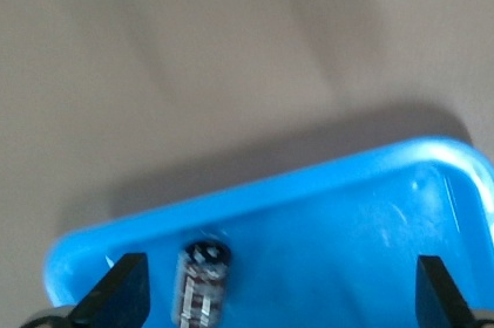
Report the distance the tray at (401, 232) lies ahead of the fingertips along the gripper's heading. 10.0 cm.
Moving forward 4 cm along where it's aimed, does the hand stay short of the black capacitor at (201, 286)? Yes.
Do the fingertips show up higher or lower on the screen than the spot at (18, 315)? Higher.
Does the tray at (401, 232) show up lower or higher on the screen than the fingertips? Higher.
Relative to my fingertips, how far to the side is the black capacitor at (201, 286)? Left 5.1 cm.
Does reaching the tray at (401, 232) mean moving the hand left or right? Right.
